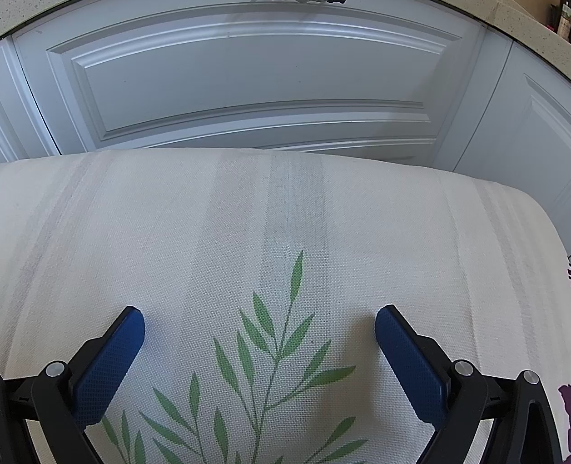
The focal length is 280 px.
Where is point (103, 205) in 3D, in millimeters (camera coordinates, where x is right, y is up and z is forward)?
(-104, 15, 136)

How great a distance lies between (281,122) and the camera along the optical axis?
1.432 ft

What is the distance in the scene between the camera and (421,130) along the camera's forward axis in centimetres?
53.9

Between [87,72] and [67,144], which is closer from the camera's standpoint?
[87,72]

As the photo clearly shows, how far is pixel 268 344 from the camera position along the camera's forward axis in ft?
0.340

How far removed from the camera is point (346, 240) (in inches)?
5.33

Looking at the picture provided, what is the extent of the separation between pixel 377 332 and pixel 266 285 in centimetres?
5.2

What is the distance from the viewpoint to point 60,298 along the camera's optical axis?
0.101 meters

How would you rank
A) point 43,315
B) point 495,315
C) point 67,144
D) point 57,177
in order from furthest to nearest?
1. point 67,144
2. point 57,177
3. point 495,315
4. point 43,315

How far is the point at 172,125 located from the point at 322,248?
14.00 inches

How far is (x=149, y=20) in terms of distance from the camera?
23.8 centimetres

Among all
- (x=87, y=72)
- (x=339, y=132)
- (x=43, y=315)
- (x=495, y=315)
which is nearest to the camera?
(x=43, y=315)

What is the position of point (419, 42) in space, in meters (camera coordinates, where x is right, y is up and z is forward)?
(0.235, 0.317, 0.355)

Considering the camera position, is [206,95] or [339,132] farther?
[339,132]

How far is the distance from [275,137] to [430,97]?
33.3 cm

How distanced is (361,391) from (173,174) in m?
0.148

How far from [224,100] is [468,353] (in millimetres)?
406

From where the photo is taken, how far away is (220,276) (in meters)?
0.119

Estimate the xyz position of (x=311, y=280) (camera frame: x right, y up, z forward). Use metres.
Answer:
(0.012, -0.021, 0.122)

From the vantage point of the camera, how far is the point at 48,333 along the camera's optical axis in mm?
90

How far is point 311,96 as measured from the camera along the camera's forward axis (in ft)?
1.340
